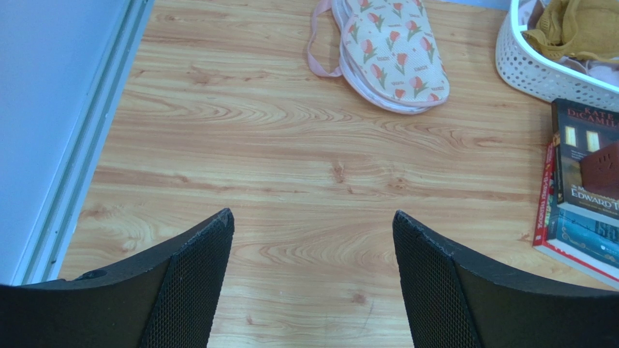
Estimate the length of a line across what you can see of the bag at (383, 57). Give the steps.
True span ≈ 22.5 cm
Edges: (307, 57), (439, 57)
Span in the image = 439 - 307 = 132 px
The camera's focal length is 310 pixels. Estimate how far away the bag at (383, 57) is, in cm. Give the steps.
Distance = focal length * true span / span in the image = 310 * 22.5 / 132 = 52.8 cm
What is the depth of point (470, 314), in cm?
7.4
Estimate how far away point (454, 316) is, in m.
0.08
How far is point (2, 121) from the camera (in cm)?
35.1
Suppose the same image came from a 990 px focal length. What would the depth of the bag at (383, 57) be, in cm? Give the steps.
Distance = focal length * true span / span in the image = 990 * 22.5 / 132 = 168.8 cm
